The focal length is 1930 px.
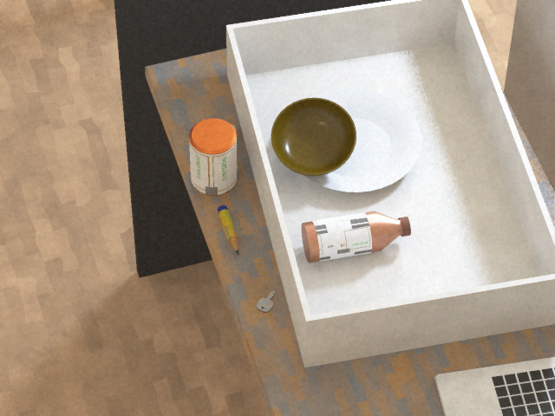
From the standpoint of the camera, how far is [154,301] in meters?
3.920

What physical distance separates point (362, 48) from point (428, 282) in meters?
0.478

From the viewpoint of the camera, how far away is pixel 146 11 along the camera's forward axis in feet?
11.051

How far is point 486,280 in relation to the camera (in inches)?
116.96

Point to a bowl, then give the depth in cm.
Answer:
(313, 136), 310.4 cm

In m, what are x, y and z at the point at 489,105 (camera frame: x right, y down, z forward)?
(0.342, -0.166, 3.113)

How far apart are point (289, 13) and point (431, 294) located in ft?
2.455

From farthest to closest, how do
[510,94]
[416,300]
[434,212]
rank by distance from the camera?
[510,94] → [434,212] → [416,300]

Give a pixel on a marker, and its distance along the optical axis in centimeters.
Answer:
(228, 227), 301.5 centimeters

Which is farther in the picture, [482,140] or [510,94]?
[510,94]

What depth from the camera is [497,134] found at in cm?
309.4

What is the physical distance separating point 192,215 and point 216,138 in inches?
33.78

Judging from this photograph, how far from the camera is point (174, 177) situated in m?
3.741

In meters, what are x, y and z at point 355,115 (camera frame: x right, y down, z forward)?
(0.129, -0.152, 3.171)

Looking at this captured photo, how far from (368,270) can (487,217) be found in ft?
0.713

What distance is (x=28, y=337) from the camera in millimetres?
3862

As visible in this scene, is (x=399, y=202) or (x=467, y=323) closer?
(x=467, y=323)

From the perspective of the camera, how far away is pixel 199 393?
12.412ft

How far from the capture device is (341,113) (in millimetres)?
3090
